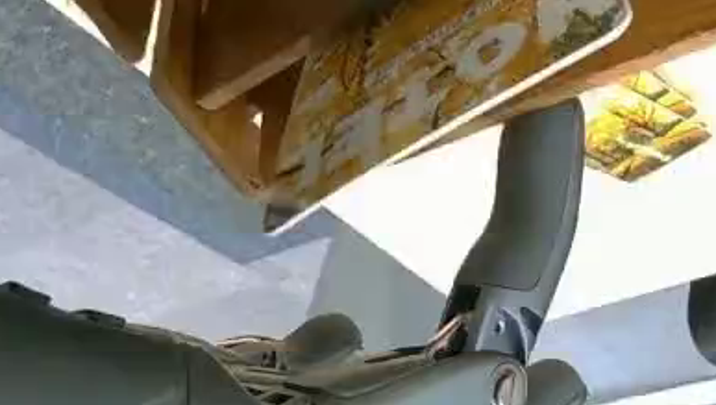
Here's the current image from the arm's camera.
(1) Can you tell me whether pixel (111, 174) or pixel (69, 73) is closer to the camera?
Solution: pixel (69, 73)
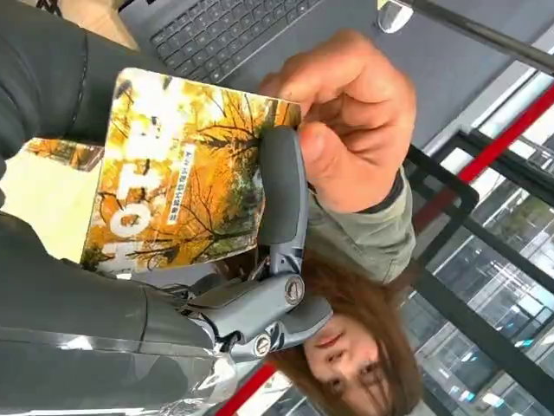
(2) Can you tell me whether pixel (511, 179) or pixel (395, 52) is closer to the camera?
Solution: pixel (395, 52)
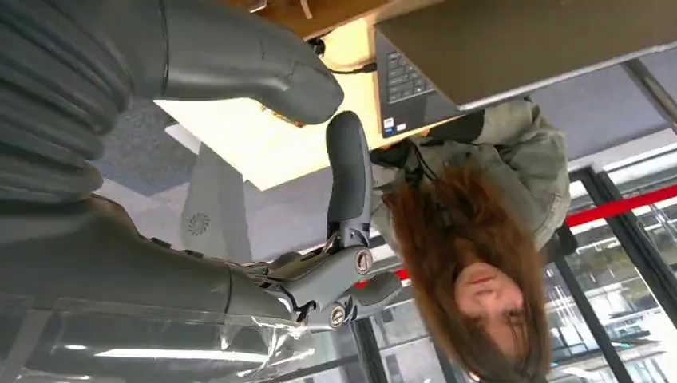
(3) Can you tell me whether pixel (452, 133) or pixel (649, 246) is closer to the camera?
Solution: pixel (452, 133)
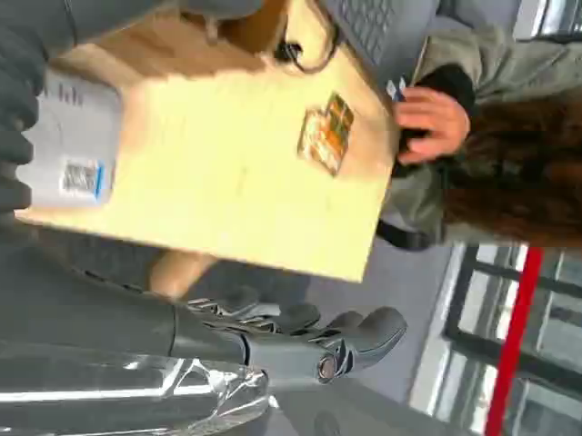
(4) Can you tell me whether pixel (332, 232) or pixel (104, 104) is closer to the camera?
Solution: pixel (104, 104)
